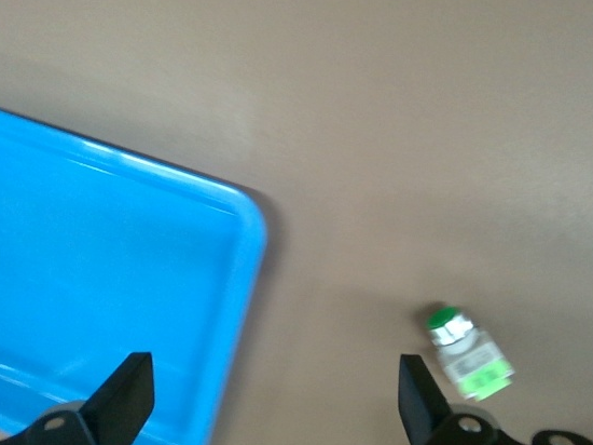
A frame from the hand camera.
The direct distance between the surface at (28, 42) and the surface at (352, 54) works out to 266 mm.
The direct distance between the surface at (409, 2) and the surface at (134, 192) works out to 258 mm.
The direct distance between the surface at (328, 28) and the surface at (455, 148) works out to 130 mm.
The distance from the camera to the surface at (134, 192) is 346 mm.
